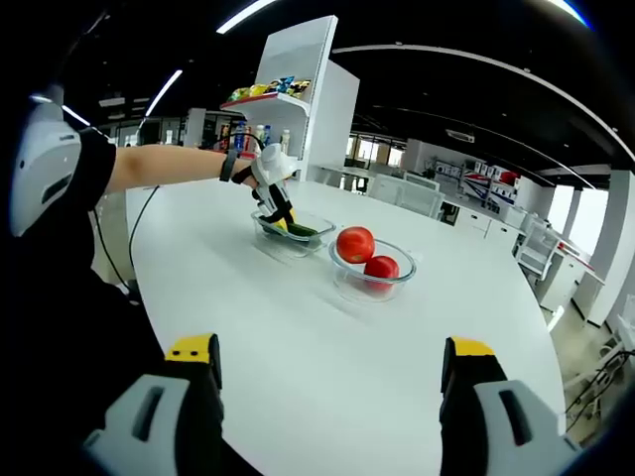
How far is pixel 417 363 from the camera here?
9.51 inches

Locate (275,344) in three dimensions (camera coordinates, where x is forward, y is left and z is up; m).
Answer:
(0.247, 0.071, -0.141)

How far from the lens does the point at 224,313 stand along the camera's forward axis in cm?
27.5

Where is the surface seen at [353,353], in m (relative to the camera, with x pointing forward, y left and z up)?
(0.254, -0.034, -0.156)

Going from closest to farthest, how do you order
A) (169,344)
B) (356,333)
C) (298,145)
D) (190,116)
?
(169,344), (356,333), (298,145), (190,116)

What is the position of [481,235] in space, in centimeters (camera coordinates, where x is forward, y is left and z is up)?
(188.9, -171.6, 4.3)

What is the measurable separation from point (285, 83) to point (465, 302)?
1373mm

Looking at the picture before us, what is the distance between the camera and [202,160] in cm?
33.7

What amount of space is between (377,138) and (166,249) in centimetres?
602.0

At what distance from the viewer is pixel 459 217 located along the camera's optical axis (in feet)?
6.672

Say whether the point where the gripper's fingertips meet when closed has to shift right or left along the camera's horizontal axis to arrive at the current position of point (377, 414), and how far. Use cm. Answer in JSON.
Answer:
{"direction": "right", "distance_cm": 4.4}

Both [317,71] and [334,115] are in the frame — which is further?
[334,115]

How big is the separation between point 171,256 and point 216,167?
221 millimetres

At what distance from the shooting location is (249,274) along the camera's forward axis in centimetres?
37.9

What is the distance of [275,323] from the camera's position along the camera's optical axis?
0.281 meters

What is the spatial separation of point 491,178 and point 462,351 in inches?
264.88

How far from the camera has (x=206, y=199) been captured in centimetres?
75.0

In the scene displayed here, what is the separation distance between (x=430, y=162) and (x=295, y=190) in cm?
565.6

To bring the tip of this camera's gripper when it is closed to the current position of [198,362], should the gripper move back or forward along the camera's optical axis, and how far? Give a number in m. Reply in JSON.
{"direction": "back", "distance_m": 0.061}

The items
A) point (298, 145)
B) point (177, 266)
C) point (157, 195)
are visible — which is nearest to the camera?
point (177, 266)

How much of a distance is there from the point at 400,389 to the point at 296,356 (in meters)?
0.142

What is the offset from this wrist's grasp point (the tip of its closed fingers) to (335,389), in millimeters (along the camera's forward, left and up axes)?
(72, 3, -121)

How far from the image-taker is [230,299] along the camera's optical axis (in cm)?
30.4

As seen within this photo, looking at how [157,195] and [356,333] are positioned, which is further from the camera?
[157,195]

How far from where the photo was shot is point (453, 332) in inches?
11.89

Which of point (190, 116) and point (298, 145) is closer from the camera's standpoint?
point (298, 145)

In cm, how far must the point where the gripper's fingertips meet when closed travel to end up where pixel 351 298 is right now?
24.4
